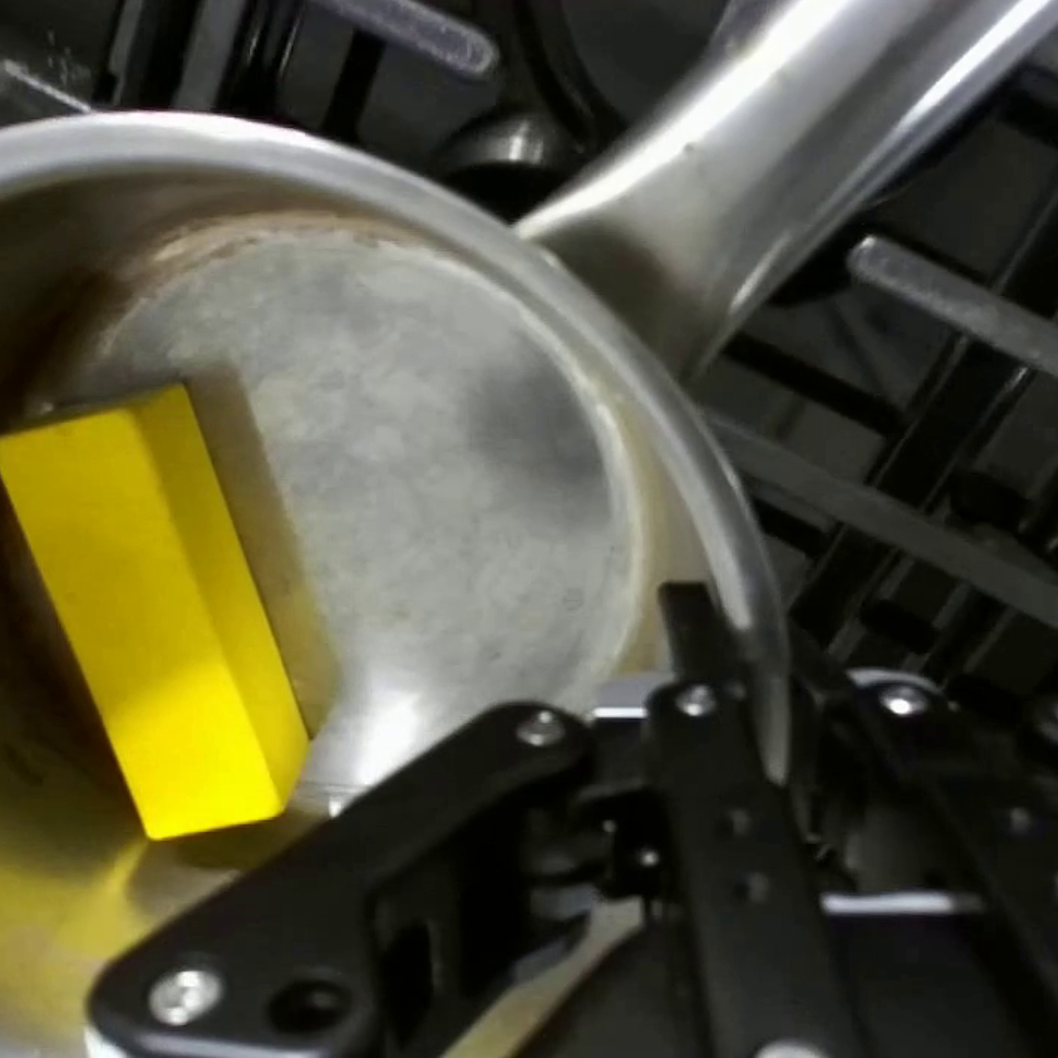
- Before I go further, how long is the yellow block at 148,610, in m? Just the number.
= 0.084
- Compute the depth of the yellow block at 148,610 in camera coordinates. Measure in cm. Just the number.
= 20.4
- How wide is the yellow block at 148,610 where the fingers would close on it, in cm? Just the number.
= 3.6
